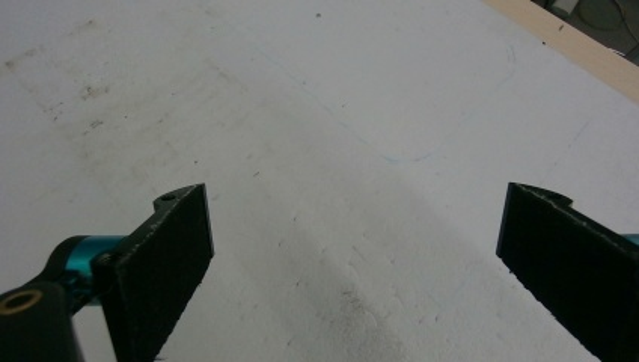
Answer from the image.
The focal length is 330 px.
The estimated distance from the surface at (x=198, y=125) to the surface at (x=284, y=85) is 2.9 inches.
Along the camera's viewing axis, the surface at (x=198, y=125) is 9.6 inches out.
Compared with the surface at (x=23, y=242), the surface at (x=146, y=17) is farther from the lens by 3.3 inches.
The scene depth at the surface at (x=490, y=86) is 10.8 inches.
Looking through the camera, the surface at (x=284, y=85) is about 10.4 inches away.
Measured from the camera, the closer of the surface at (x=288, y=341) and the surface at (x=376, y=98) is the surface at (x=288, y=341).
From the surface at (x=288, y=341) to the surface at (x=376, y=98) it is 7.3 inches.
